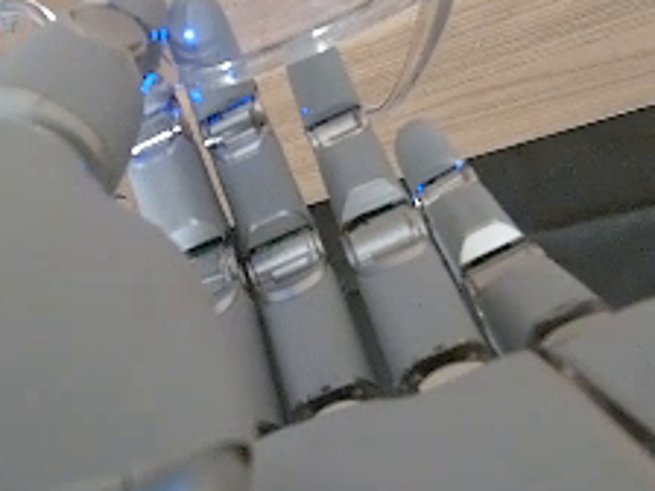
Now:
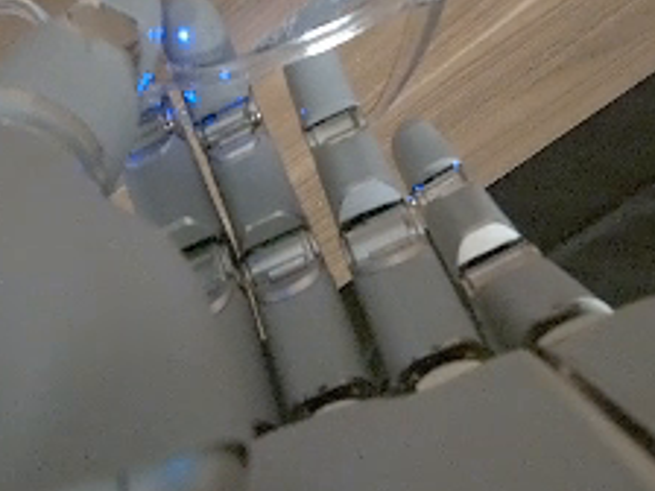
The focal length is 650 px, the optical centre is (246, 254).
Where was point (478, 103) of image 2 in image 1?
out of view
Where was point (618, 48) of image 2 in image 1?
out of view
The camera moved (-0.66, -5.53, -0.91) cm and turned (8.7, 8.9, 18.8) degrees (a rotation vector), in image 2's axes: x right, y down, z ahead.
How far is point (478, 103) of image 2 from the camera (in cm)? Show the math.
In image 1: out of view, so can't triangulate
Depth by eye ≈ 42.7 cm
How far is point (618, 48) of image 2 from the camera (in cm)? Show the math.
In image 1: out of view, so can't triangulate
Depth by eye ≈ 44.3 cm
